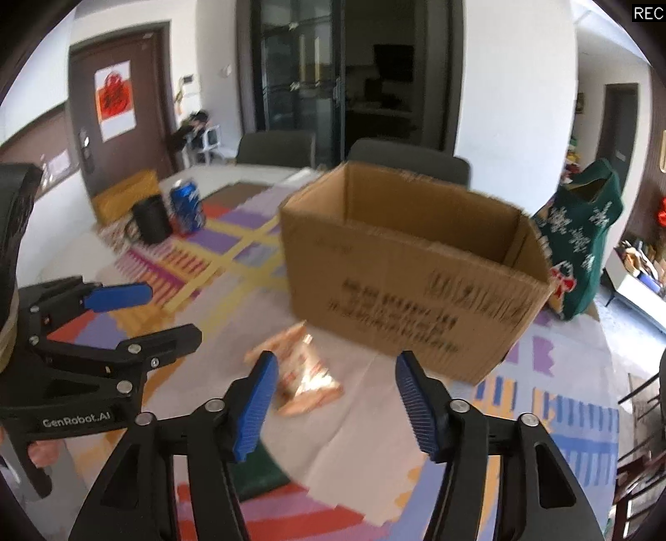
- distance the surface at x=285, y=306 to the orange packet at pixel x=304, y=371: 12.5 centimeters.
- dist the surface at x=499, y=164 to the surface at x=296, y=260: 131.9 centimeters.
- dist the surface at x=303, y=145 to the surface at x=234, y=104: 131.2 centimeters.
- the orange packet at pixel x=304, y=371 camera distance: 21.9 centimeters.
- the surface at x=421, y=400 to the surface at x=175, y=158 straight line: 252.8 centimeters.
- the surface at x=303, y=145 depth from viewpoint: 83.0 centimeters.
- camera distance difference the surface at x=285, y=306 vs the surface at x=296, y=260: 9.2 centimeters.
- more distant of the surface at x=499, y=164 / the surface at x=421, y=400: The surface at x=499, y=164.
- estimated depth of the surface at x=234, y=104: 150.6 centimeters.
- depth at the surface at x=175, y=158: 175.7 centimeters.
